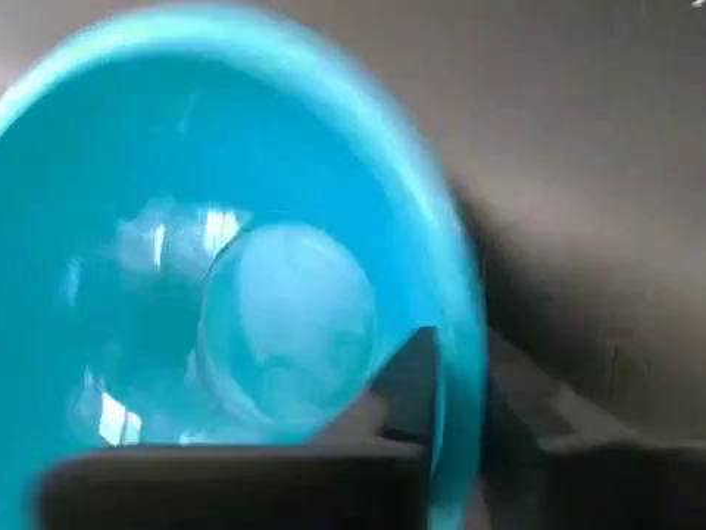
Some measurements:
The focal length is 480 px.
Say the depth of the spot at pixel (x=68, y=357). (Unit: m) About 0.152 m from the camera.
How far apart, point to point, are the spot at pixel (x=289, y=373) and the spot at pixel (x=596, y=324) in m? They're about 0.099 m apart.
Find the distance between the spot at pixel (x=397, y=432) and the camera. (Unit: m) I'd say 0.060 m.
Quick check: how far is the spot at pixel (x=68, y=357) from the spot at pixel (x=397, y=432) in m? Just about 0.130 m.
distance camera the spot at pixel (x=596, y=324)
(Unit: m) Depth: 0.144 m.
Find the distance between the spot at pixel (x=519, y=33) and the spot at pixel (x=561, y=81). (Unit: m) 0.023 m or so.
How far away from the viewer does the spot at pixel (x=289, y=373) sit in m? Around 0.153 m.
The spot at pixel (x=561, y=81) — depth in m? Roughly 0.154 m from the viewpoint.
